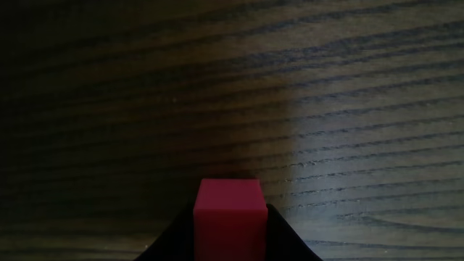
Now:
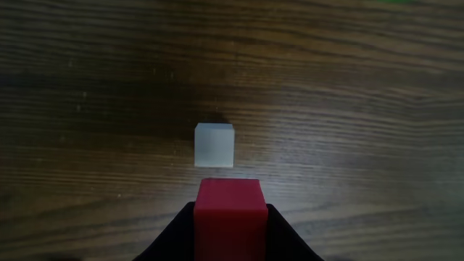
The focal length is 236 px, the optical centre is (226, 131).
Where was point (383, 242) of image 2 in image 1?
out of view
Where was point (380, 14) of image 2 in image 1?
out of view
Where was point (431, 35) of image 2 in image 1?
out of view
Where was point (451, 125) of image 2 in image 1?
out of view
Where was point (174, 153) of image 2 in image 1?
out of view
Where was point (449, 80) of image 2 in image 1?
out of view
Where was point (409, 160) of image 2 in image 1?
out of view
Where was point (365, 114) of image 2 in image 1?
out of view
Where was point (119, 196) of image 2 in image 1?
out of view
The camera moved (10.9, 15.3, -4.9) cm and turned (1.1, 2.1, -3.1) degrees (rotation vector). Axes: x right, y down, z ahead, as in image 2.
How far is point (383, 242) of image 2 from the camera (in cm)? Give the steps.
Same point in image 1: out of view, so can't triangulate
Depth by eye ≈ 20.2 cm
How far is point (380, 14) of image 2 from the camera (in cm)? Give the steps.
Same point in image 1: out of view, so can't triangulate
Depth by eye ≈ 17.0 cm
